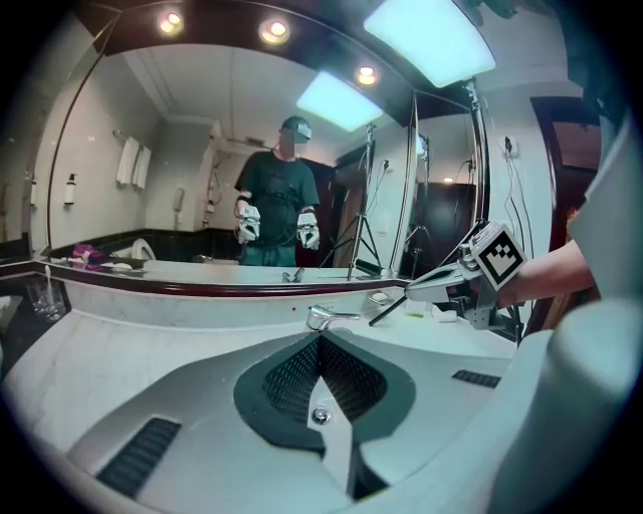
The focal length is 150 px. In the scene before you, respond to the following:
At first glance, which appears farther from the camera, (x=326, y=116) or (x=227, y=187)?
(x=227, y=187)

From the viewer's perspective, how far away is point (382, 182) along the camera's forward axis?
3.508ft

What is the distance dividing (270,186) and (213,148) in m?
1.263

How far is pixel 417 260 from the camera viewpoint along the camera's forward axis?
0.842 metres

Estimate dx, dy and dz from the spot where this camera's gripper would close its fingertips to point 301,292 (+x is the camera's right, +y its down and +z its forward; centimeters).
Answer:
(-5.6, 5.6, 31.3)

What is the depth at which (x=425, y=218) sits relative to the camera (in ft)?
2.643

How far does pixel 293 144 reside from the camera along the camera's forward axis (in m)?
0.814

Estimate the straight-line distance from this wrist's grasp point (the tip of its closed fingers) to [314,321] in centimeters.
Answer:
24.8

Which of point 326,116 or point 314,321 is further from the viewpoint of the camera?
point 326,116

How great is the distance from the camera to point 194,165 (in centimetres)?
118.0

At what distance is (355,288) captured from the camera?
0.524 m

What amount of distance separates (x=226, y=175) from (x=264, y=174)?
1451mm

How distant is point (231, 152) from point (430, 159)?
7.442 feet

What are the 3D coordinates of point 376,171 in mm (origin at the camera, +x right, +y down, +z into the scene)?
(478, -695, 1117)

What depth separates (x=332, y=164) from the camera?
1.881 m

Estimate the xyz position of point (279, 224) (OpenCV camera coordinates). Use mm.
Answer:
(-241, -188, 909)

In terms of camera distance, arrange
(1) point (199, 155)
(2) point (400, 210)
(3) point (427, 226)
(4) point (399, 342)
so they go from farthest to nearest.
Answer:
(1) point (199, 155) > (2) point (400, 210) > (3) point (427, 226) > (4) point (399, 342)

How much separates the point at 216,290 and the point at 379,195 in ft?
3.881

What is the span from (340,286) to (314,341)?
405 mm

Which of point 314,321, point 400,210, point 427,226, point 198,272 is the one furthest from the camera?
point 400,210

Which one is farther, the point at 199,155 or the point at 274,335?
the point at 199,155

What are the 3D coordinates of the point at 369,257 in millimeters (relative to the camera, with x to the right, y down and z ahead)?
(407, 24, 1180)

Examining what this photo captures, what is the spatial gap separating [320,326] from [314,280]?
1.652 ft

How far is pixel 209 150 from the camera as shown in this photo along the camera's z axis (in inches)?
48.81

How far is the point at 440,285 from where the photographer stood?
0.183 meters

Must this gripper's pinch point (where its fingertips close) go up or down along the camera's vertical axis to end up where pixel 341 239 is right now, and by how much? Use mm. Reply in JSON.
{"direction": "up", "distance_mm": 154}

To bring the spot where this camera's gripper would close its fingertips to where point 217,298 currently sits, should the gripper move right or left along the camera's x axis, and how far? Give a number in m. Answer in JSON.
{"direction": "left", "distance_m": 0.256}
